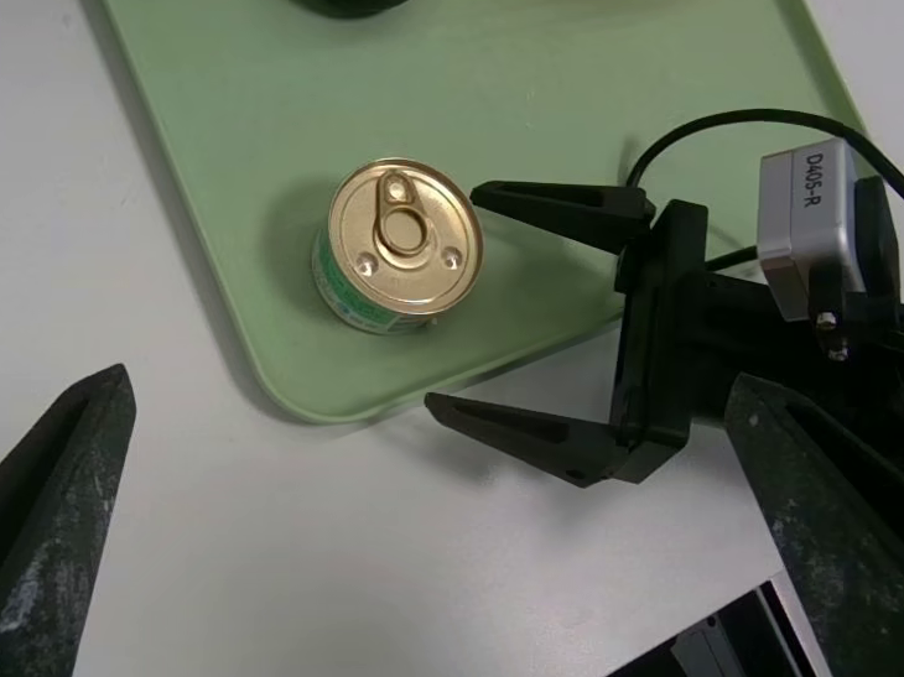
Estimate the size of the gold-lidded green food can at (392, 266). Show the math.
Actual span ≈ 7.1 cm
Opposite edges: (366, 330), (433, 169)
Apparent span = √((433 − 366)² + (330 − 169)²) = 174 px
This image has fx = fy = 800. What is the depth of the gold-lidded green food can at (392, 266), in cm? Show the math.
Distance = focal length × actual span / apparent span = 800 × 7.1 / 174 = 32.6 cm
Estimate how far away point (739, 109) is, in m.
0.43
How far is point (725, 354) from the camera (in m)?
0.29
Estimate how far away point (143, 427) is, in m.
0.31
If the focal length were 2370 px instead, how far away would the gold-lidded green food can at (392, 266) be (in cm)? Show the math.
Distance = focal length × actual span / apparent span = 2370 × 7.1 / 174 = 96.7 cm
